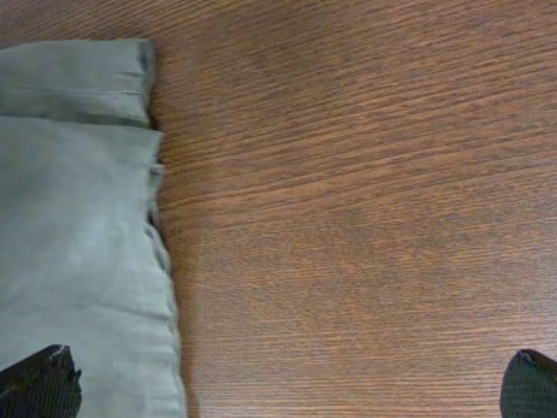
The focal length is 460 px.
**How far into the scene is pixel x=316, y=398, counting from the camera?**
23.5 centimeters

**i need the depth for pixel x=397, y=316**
21.4 centimeters

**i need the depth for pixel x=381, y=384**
22.1 centimeters

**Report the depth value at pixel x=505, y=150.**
18.9 centimeters

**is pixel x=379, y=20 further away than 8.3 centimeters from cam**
yes

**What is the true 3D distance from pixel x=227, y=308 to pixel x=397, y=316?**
8.9 centimeters

